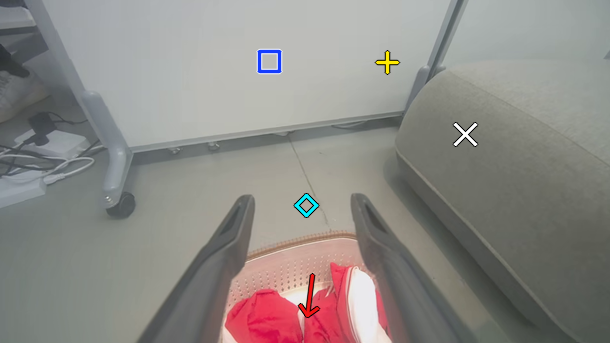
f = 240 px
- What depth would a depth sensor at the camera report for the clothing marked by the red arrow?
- 14.0 inches
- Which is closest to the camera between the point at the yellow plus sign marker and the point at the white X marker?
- the point at the white X marker
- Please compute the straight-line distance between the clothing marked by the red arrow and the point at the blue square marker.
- 21.6 inches
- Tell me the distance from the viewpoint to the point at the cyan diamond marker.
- 24.1 inches
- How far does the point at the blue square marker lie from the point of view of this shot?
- 23.2 inches
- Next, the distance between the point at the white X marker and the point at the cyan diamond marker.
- 14.8 inches
